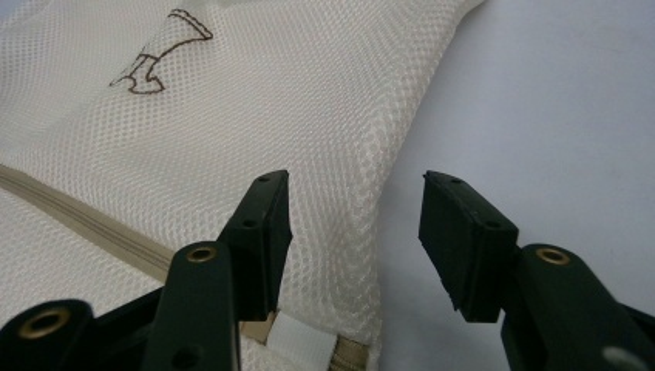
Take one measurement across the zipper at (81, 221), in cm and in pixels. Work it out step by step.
Real size ≈ 1.5 cm
Edges: (76, 232), (90, 206)
Size in the image = √((90 − 76)² + (232 − 206)²) = 30 px
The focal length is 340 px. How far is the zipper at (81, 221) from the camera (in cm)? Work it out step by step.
Depth = focal length × real size ÷ size in the image = 340 × 1.5 ÷ 30 = 17.0 cm
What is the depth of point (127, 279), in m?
0.163
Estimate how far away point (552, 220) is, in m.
0.135
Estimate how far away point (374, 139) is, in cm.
13.5
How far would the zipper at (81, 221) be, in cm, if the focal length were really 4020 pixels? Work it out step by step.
Depth = focal length × real size ÷ size in the image = 4020 × 1.5 ÷ 30 = 201.0 cm
